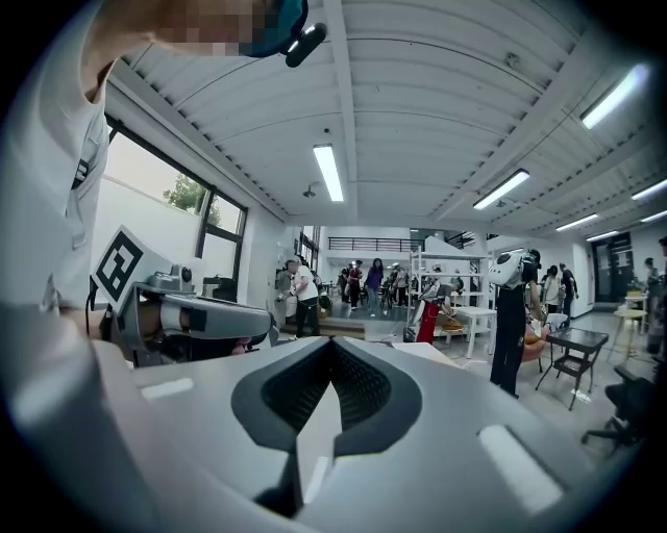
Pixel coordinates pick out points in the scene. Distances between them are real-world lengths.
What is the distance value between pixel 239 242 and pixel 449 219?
5.015 m

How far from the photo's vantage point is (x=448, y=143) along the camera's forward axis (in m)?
1.416

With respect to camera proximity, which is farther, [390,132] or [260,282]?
[260,282]

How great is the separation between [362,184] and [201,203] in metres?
2.746

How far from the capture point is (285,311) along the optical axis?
140.78 inches

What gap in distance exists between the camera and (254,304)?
2754 mm

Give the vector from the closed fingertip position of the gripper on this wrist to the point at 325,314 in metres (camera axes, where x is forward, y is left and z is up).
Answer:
(3.726, 0.185, -1.299)

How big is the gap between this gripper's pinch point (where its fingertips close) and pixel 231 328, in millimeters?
86

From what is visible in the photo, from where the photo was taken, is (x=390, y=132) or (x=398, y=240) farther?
(x=398, y=240)

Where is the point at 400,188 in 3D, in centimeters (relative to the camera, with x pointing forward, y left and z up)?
(262.6, -123.7, 132.8)

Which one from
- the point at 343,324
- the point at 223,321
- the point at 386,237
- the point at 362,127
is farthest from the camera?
the point at 386,237

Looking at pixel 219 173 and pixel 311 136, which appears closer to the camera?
pixel 311 136

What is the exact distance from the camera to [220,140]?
149.6 centimetres

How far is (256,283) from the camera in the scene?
2806 millimetres

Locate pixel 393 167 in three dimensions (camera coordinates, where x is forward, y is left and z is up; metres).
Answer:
(2.074, -0.898, 1.408)

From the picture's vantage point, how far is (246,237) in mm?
2946

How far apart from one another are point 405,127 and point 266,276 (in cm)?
308.1

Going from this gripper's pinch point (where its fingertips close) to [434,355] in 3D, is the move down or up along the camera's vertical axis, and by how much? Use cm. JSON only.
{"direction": "down", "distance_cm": 53.8}

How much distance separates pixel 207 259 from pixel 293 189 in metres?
2.033

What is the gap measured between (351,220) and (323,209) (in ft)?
2.496

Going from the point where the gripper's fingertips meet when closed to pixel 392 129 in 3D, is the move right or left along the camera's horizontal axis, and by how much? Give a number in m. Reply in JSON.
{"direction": "right", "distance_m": 0.677}

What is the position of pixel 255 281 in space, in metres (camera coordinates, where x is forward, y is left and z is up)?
(2.814, 1.474, -0.391)

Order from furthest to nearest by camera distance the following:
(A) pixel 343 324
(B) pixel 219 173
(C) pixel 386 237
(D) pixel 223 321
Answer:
1. (C) pixel 386 237
2. (A) pixel 343 324
3. (B) pixel 219 173
4. (D) pixel 223 321

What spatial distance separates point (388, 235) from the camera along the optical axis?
5.211m

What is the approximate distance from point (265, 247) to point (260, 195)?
106.7 cm

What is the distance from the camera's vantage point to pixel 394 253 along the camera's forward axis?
16.399 ft

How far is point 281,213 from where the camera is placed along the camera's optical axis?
386.1 cm
